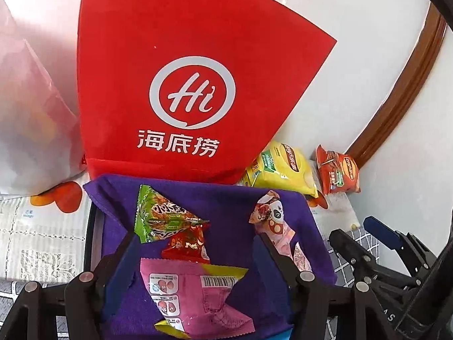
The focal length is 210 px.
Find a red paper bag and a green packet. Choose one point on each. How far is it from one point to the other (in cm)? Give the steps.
Red paper bag: pixel (192, 66), depth ≈ 16.0 cm
Green packet: pixel (159, 218), depth ≈ 19.7 cm
Difference across the image ≈ 14.1 cm
Depth difference = 19.7 − 16.0 = 3.7 cm
Distance = √(difference across the image² + depth difference²) = √(14.1² + 3.7²) = 14.6 cm
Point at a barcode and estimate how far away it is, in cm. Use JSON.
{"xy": [207, 281], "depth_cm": 17.9}
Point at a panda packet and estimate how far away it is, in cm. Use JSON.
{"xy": [268, 213], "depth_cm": 25.4}
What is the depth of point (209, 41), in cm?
14.1
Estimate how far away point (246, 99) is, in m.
0.19
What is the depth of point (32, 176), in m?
0.19
